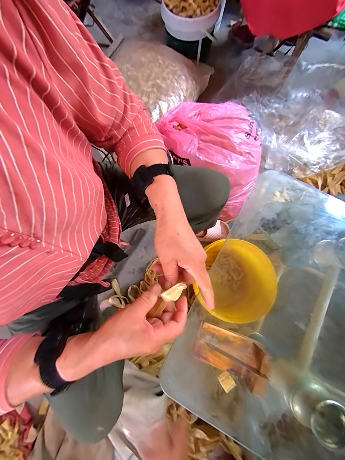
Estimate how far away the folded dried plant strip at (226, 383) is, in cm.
31.1
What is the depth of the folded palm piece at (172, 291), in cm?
24.4
